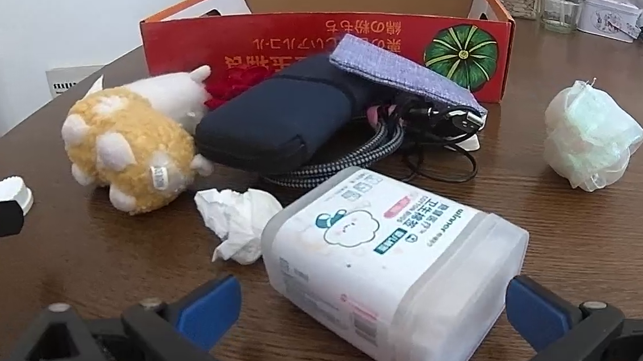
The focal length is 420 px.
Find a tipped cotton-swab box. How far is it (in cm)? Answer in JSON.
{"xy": [391, 268], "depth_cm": 13.4}
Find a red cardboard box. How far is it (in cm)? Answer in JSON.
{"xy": [317, 46], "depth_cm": 33.2}
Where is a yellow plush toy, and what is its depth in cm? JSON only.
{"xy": [130, 145], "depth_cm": 19.3}
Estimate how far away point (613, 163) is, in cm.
21.6
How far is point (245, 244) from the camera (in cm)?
18.7
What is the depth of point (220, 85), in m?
0.357
